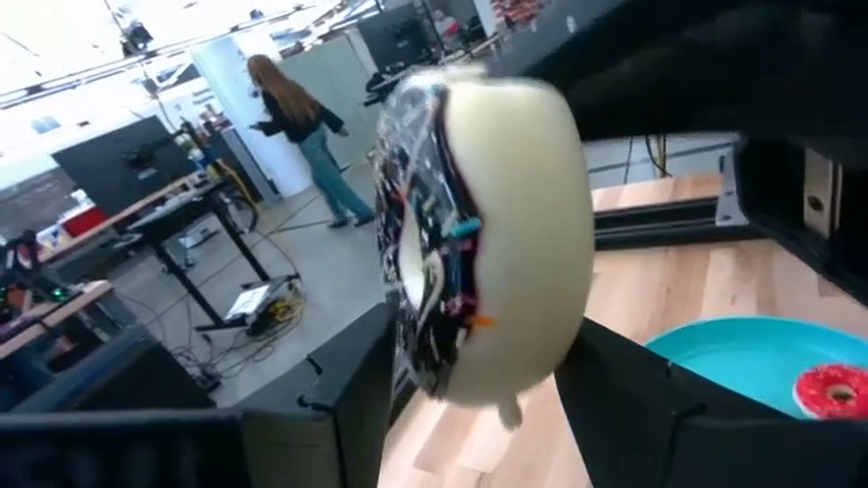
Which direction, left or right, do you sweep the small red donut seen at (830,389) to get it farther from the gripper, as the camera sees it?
right
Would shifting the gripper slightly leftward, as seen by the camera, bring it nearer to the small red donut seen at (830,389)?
no
